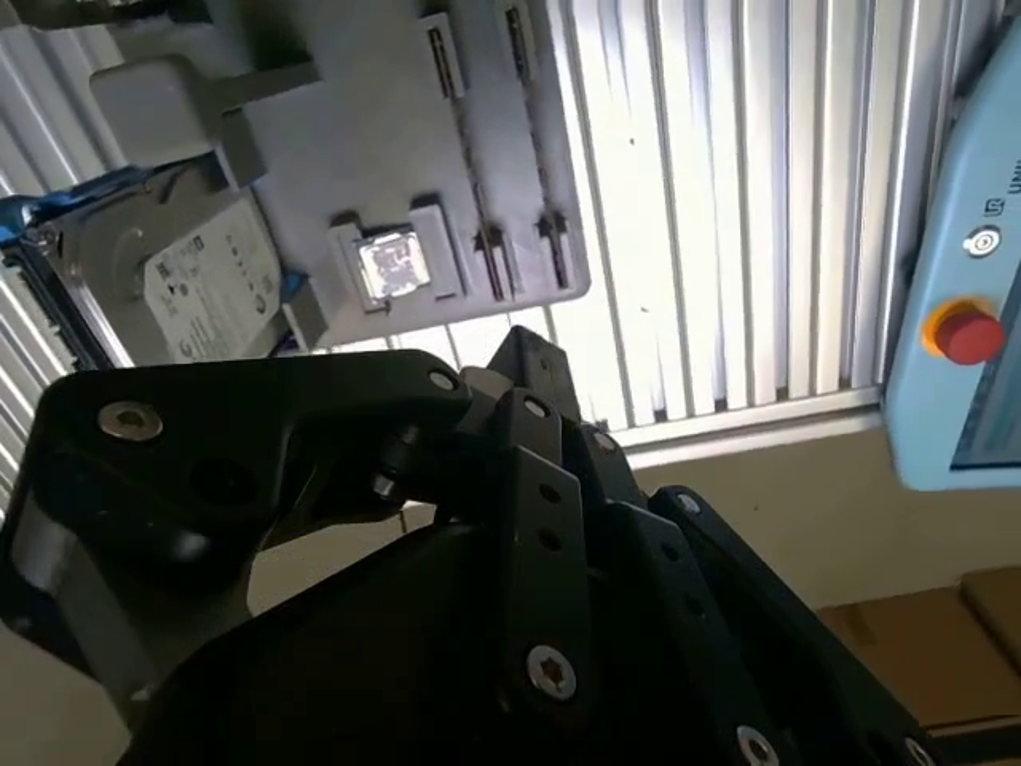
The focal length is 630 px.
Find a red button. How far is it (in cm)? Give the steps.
Position in the image: (969, 335)
Opposite edges: (949, 316), (991, 358)
Span in the image = sqrt((991 - 949)^2 + (358 - 316)^2) = 59 px
Real span: about 3.1 cm
Depth = focal length * real span / span in the image = 630 * 3.1 / 59 = 33.1 cm
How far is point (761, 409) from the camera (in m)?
0.411
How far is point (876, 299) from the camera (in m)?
0.373
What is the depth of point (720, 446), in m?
0.426
